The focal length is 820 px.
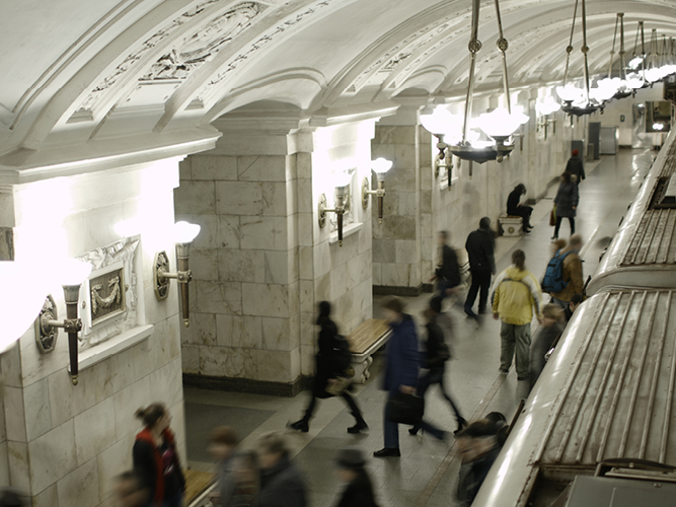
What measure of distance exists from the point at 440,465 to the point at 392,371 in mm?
1104

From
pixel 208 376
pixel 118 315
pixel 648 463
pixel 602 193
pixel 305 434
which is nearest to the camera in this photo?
pixel 648 463

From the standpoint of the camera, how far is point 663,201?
745 centimetres

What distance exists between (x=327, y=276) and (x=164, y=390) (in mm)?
3300

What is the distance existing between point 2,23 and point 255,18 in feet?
6.91

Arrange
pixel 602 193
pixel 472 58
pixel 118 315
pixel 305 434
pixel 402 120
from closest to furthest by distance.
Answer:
1. pixel 472 58
2. pixel 118 315
3. pixel 305 434
4. pixel 402 120
5. pixel 602 193

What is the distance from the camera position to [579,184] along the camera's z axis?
24758 millimetres

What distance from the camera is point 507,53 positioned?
14559 mm

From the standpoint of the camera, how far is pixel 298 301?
31.1 ft

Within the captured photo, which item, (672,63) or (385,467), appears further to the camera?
(672,63)

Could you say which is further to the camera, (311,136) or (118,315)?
(311,136)

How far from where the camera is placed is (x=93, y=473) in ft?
20.1

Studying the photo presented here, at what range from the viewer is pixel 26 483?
5.52 meters

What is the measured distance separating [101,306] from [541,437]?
402cm

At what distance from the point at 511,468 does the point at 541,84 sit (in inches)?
767

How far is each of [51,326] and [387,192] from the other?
837 centimetres

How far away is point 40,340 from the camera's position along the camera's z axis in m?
5.52

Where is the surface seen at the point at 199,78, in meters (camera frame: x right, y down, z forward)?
(-1.06, -1.34, 6.37)

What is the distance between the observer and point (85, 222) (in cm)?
599

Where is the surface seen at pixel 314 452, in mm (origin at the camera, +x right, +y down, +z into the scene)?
(-215, 1860, 7715)

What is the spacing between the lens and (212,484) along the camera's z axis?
6714 millimetres

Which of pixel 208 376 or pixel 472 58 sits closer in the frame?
pixel 472 58

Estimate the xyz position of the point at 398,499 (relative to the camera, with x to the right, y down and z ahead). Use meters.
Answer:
(0.49, 1.99, 6.66)
